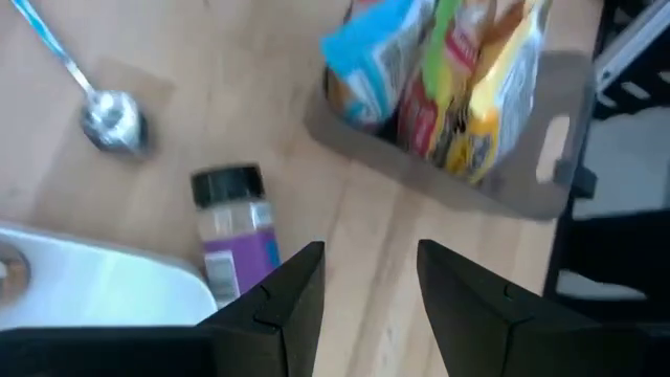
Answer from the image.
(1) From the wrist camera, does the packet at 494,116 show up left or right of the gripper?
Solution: My answer: right.
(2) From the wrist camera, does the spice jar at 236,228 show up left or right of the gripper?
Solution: My answer: left.
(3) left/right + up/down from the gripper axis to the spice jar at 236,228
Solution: You'd move 7.0 cm left and 3.3 cm down.
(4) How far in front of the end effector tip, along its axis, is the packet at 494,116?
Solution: That'd be 8.6 cm.
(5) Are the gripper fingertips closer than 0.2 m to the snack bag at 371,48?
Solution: Yes.
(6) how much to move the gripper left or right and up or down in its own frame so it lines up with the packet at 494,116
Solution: It's 7.3 cm right and 3.2 cm up in the gripper's frame.
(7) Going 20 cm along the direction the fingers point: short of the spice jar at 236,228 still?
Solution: No.
